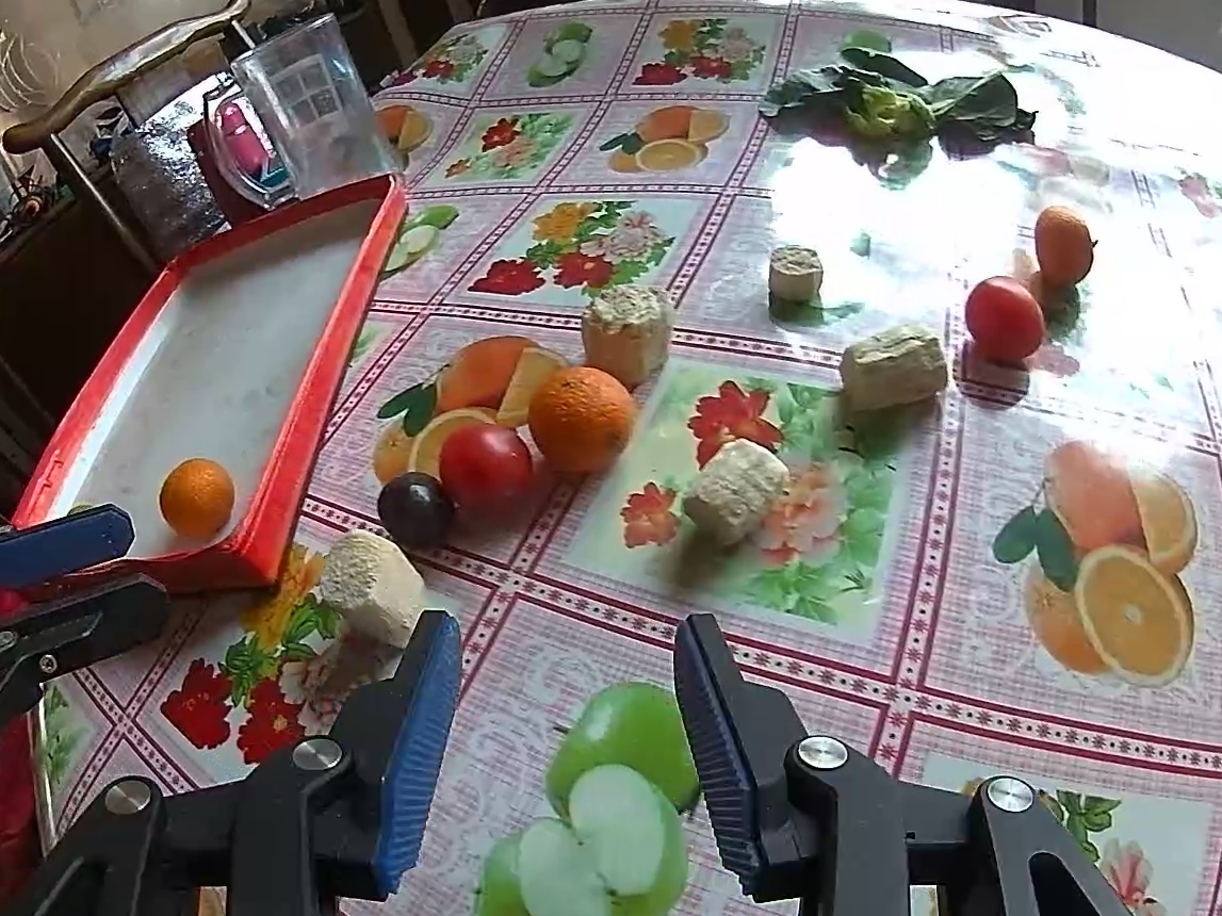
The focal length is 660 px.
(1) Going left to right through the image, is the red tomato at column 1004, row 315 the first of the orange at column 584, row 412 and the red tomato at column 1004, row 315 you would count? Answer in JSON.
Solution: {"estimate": "no"}
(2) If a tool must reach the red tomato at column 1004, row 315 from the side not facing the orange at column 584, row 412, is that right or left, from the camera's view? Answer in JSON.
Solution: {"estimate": "right"}
